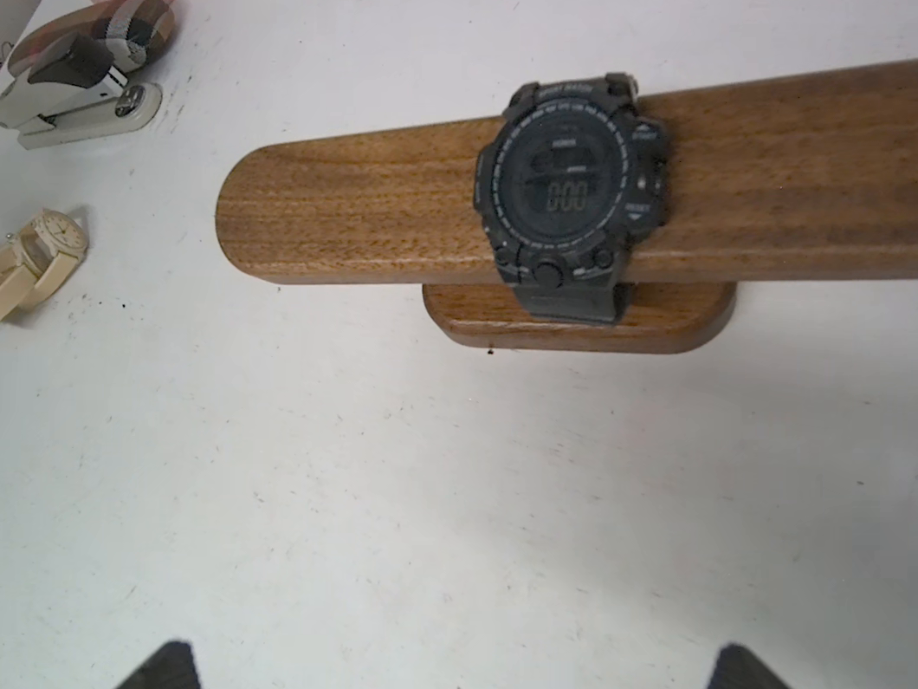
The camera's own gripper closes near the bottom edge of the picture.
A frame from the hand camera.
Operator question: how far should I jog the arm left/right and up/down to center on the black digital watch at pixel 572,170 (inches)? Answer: right: 1.4 inches, then up: 2.2 inches
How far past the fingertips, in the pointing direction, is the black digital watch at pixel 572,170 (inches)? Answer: around 4.0 inches
